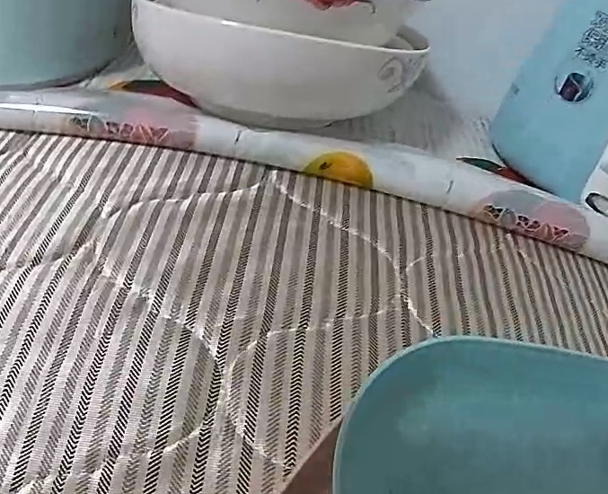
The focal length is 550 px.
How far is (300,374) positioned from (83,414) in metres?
0.09

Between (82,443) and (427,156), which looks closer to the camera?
(82,443)

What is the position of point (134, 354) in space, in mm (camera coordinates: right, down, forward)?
(-67, 39, 207)

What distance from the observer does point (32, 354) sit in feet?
0.65

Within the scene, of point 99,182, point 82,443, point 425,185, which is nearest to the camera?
point 82,443

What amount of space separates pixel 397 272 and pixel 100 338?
149 millimetres

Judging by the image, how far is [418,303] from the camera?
26.5 cm

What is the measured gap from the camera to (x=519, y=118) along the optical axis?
38.4cm

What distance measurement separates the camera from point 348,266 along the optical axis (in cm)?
27.3

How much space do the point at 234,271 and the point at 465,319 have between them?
0.12 m

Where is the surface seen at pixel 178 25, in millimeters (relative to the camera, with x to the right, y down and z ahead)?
(-67, -123, 277)

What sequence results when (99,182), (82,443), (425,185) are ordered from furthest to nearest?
(425,185), (99,182), (82,443)

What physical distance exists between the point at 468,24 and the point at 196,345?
1.245 feet

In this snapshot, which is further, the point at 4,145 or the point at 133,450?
the point at 4,145

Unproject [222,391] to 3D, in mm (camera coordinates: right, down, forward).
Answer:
(-32, 54, 204)

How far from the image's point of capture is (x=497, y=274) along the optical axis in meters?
0.30

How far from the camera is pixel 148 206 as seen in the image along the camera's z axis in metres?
0.27

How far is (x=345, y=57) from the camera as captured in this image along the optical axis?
282 mm

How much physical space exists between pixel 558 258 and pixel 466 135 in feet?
0.48

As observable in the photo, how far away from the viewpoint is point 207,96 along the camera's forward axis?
0.31 m

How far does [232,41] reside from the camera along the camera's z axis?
27.3 centimetres

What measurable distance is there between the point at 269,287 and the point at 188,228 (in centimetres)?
5.4

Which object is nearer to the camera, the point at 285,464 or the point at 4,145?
the point at 285,464
